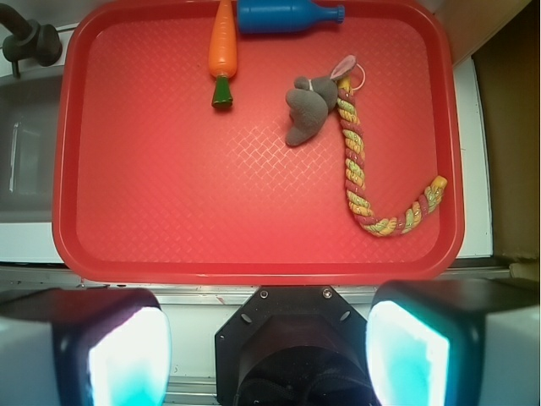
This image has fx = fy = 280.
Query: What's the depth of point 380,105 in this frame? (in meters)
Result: Looks like 0.290 meters.
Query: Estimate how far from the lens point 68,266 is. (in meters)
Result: Close to 0.274 meters.
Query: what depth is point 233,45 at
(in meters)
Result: Estimated at 0.287 meters.
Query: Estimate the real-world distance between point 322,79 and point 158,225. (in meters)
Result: I'd say 0.218 meters.
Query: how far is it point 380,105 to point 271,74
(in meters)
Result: 0.121 meters
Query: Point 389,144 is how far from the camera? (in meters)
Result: 0.287 meters, roughly.
